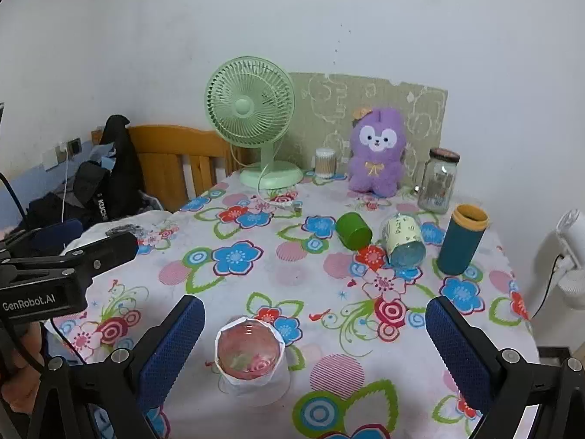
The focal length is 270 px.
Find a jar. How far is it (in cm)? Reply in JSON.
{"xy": [435, 189], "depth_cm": 54.5}
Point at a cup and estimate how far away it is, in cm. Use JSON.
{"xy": [464, 232], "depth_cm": 34.9}
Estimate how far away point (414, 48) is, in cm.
52.6
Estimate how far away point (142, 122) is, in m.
0.878
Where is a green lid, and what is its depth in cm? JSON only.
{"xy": [353, 230], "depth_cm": 42.4}
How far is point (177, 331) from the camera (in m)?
0.081
